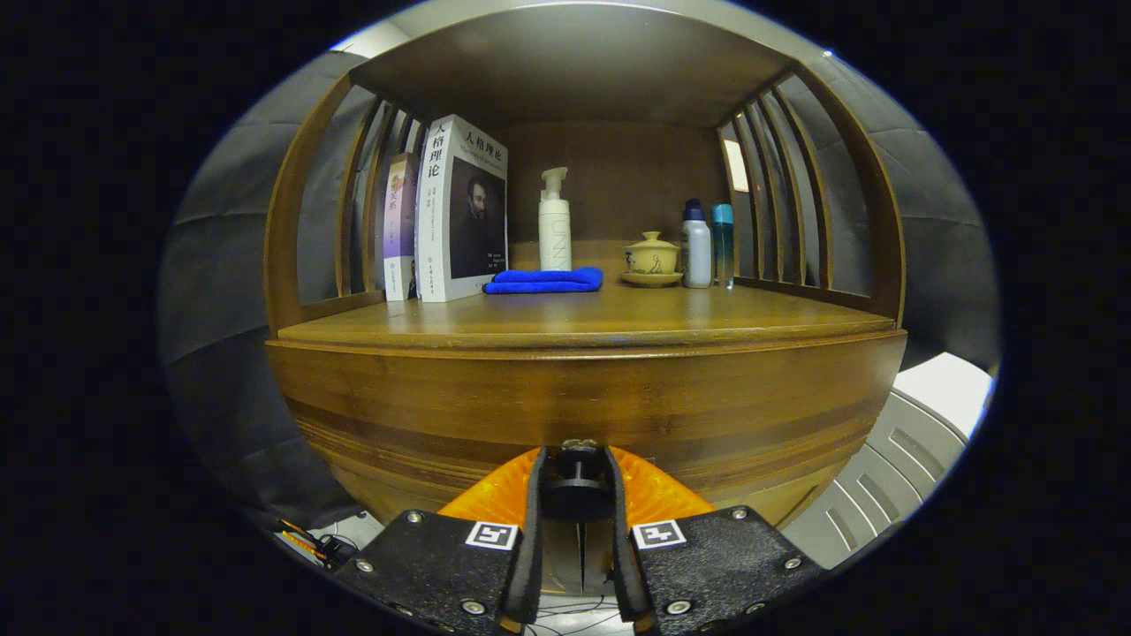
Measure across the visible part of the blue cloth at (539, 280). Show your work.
Real span ≈ 13.8 cm
Endpoints: (487, 283), (601, 278)
Span in the image = √((601 − 487)² + (283 − 278)²) = 114 px
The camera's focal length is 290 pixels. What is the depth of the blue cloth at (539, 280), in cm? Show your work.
Distance = focal length × real span ÷ span in the image = 290 × 13.8 ÷ 114 = 35.1 cm
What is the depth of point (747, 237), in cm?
38.9
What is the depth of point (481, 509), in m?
0.079
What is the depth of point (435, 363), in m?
0.140
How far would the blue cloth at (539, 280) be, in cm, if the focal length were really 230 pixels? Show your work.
Distance = focal length × real span ÷ span in the image = 230 × 13.8 ÷ 114 = 27.8 cm
